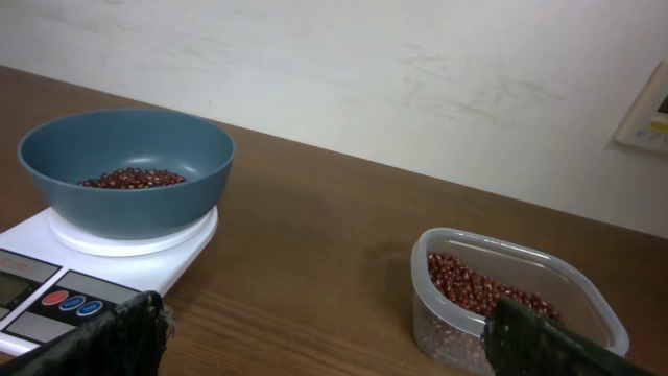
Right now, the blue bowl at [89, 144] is 356 mm from the gripper tips.
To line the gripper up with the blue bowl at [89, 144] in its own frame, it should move 247 mm to the left and 31 mm down.
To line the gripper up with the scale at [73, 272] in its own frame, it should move 209 mm to the left and 104 mm down.
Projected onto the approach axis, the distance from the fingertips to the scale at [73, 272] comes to 145 mm.
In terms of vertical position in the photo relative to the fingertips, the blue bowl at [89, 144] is further up.
